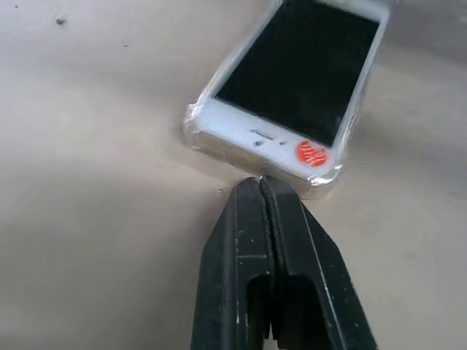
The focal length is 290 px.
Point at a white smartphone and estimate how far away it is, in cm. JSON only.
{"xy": [276, 112], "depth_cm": 11.1}
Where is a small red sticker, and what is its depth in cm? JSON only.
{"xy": [311, 154], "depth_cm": 10.3}
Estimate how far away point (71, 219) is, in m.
0.09
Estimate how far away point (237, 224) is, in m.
0.07
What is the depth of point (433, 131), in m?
0.12
